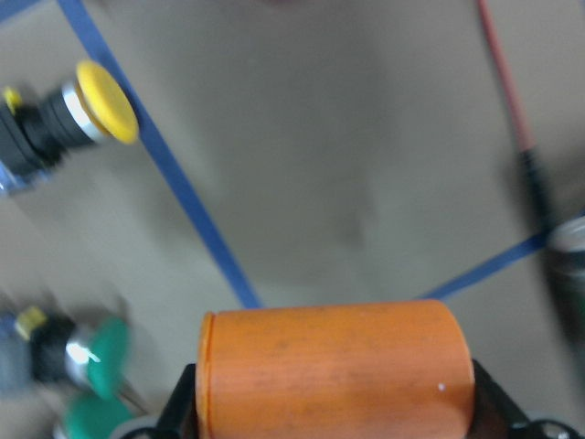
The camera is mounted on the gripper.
[request] farther from camera: pixel (301, 326) or pixel (322, 142)?
[reply] pixel (322, 142)
[request] Camera distance of pixel (131, 101)? (Unit: centimetres) Number only.
[reply] 23.8
[request] How far from the camera would you say pixel (452, 383) is? (Unit: centimetres) Number only.
[reply] 11.7
[request] How far back from the lens is pixel (549, 372)? (Unit: centimetres) Number only.
[reply] 29.1
[request] What's the z-distance of pixel (261, 59) from the camera? (Unit: centimetres) Number only.
[reply] 24.3
[request] Give me the depth of pixel (161, 55). (Unit: centimetres) Number only.
[reply] 23.5
